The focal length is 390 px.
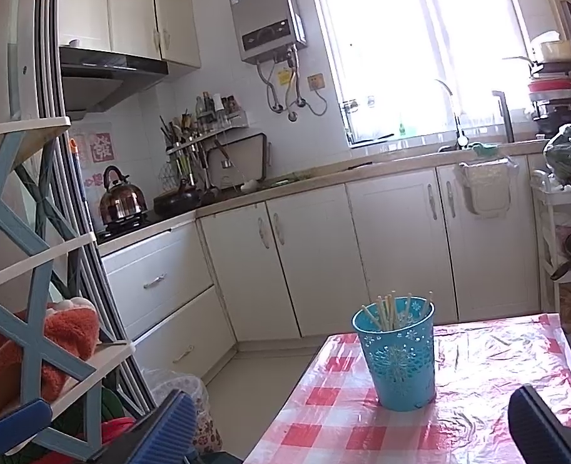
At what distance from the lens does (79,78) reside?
57.43 inches

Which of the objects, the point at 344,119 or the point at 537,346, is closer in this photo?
the point at 537,346

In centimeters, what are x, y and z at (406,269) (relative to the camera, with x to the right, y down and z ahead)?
(50.0, 15.3, 154.1)

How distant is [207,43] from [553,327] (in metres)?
2.394

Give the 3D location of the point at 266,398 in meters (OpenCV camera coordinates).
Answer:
(-0.096, 0.677, 1.480)

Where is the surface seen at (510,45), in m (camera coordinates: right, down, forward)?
(1.138, -1.064, 1.649)

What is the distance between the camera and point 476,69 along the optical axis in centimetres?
175.1

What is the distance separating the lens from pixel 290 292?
1.775 meters

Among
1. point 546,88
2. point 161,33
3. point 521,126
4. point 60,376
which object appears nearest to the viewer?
point 60,376

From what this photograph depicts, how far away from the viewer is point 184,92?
234.4cm

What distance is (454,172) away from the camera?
137.5 cm

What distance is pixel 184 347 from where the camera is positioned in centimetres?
160.8

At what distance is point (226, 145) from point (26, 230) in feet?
6.464

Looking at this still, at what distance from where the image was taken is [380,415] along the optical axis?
0.561 m

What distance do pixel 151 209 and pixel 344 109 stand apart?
1273 millimetres

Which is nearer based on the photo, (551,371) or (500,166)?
(551,371)

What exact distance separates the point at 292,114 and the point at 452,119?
0.883 m

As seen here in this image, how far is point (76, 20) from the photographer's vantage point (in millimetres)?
1397

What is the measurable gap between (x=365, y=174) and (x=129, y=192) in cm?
111.2

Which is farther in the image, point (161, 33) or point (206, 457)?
point (161, 33)

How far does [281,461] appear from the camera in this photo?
50.9cm

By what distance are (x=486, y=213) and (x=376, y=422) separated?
3.320ft

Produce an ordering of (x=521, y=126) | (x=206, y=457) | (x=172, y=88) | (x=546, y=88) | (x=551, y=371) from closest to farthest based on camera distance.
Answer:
(x=551, y=371) → (x=206, y=457) → (x=546, y=88) → (x=521, y=126) → (x=172, y=88)
